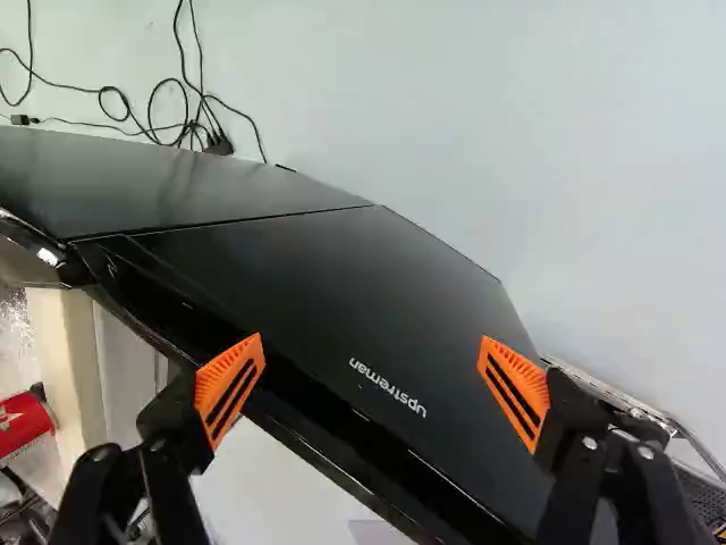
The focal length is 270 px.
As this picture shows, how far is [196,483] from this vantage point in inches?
68.72

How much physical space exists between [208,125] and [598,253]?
1.381 metres

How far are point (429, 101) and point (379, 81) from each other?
0.164 m

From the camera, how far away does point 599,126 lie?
0.682 metres

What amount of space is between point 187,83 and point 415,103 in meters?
0.861

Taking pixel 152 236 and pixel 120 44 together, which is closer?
pixel 152 236

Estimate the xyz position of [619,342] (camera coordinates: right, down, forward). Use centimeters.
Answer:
(73.6, 17.3, 80.5)

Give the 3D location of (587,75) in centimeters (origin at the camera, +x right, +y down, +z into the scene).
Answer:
(53.0, -52.1, 66.0)

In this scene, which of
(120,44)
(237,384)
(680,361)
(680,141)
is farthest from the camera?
(120,44)

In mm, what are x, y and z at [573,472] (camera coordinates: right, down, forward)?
(69, 66, 93)

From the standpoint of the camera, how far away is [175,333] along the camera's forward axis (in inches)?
7.20

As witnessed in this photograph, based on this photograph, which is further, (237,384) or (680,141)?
(680,141)

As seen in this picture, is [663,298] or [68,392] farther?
[663,298]

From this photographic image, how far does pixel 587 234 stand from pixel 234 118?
3.976ft

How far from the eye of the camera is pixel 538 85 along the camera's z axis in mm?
695

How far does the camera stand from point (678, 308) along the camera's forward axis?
29.02 inches

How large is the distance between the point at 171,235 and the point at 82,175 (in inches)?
6.14

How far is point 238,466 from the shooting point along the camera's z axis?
5.080 feet

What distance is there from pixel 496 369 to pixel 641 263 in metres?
0.886

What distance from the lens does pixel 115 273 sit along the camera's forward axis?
185 millimetres

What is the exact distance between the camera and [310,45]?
828 mm

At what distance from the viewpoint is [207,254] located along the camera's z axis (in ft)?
0.766

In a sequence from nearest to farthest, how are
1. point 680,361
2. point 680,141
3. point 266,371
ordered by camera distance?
point 266,371 < point 680,141 < point 680,361
